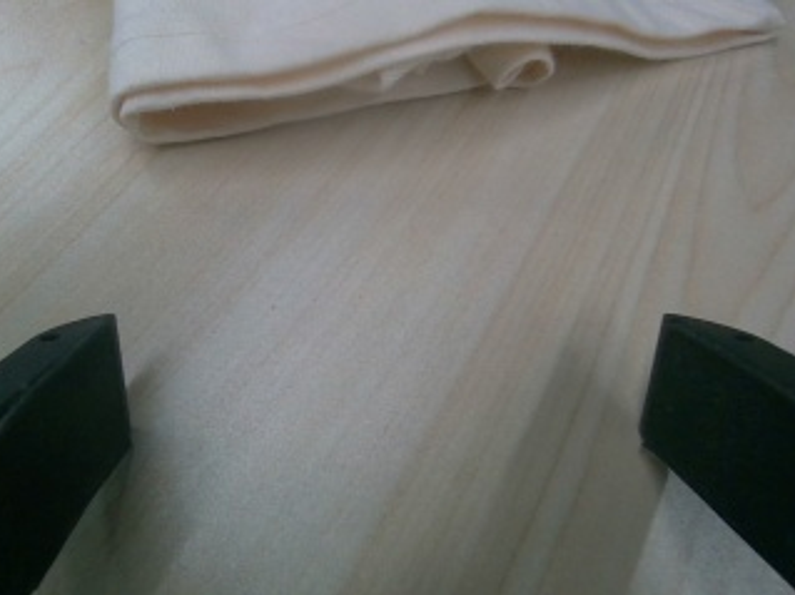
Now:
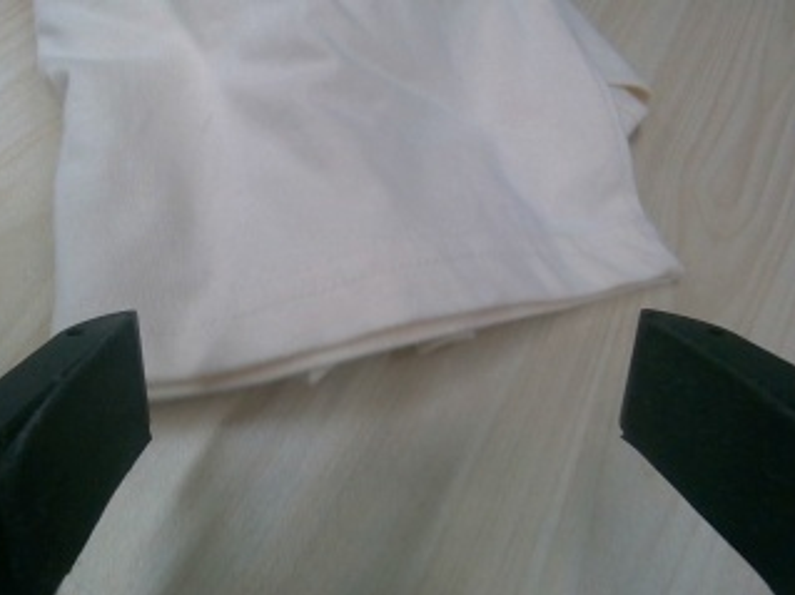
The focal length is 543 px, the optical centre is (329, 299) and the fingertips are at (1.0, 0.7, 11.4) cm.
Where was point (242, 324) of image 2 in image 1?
[311, 27]
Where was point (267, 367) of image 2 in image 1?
[337, 65]
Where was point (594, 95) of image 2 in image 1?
out of view
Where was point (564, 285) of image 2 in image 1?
[652, 22]
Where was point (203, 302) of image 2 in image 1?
[267, 9]
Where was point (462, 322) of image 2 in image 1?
[544, 29]
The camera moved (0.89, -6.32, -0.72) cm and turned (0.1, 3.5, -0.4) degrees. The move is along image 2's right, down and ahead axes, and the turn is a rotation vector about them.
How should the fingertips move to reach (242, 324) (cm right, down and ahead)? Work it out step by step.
In image 1: (311, 27)
Lens distortion: small
Without the rotation = (311, 27) rotated by (-0.1, -3.5, 0.4) degrees = (280, 27)
Shift in y = 27 - 324 = -297 px
Pixels from centre = 27 - 299 = -272 px
Depth = (focal length × move down - pixels from centre × move ahead) / shift = (543 × (-6.32) - (-272) × (-0.72)) / (-297) = (-3431.76 - 195.84) / (-297) = -3627.6 / (-297) = 12.2 cm
Right of the camera = (x - centre x) × depth / focal length = (242 - 329) × 12.2 / 543 = -2.0 cm
Down from the camera = (y - centre y) × depth / focal length = (324 - 299) × 12.2 / 543 = 0.6 cm
Offset = (right, down, depth) - fingertips = (-2.0, 0.6, 12.2) - (1.0, 0.7, 11.4) = (-3.0, -0.1, 0.8) cm
Is that point where the fingertips would close? maybe
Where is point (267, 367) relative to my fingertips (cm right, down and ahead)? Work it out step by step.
In image 1: (337, 65)
Lens distortion: small
Without the rotation = (337, 65) rotated by (-0.1, -3.5, 0.4) degrees = (305, 66)
Shift in y = 66 - 367 = -301 px
Pixels from centre = 66 - 299 = -233 px
Depth = (focal length × move down - pixels from centre × move ahead) / shift = (543 × (-6.32) - (-233) × (-0.72)) / (-301) = (-3431.76 - 167.76) / (-301) = -3599.52 / (-301) = 12.0 cm
Right of the camera = (x - centre x) × depth / focal length = (267 - 329) × 12.0 / 543 = -1.4 cm
Down from the camera = (y - centre y) × depth / focal length = (367 - 299) × 12.0 / 543 = 1.5 cm
Offset = (right, down, depth) - fingertips = (-1.4, 1.5, 12.0) - (1.0, 0.7, 11.4) = (-2.4, 0.8, 0.6) cm
Is that point where the fingertips would close? maybe
